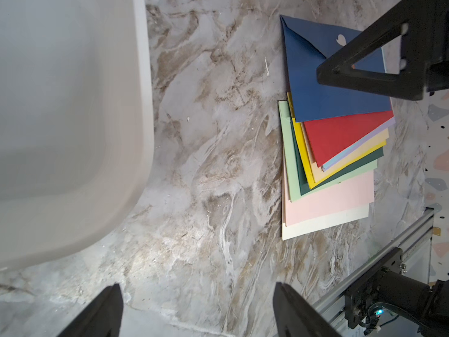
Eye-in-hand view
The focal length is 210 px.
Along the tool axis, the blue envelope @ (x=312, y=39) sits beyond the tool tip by 22.7 centimetres.
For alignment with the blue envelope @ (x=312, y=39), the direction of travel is right.
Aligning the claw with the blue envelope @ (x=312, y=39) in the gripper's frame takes 13.7 centimetres to the right and 11.6 centimetres up.
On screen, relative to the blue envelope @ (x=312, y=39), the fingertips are lower.
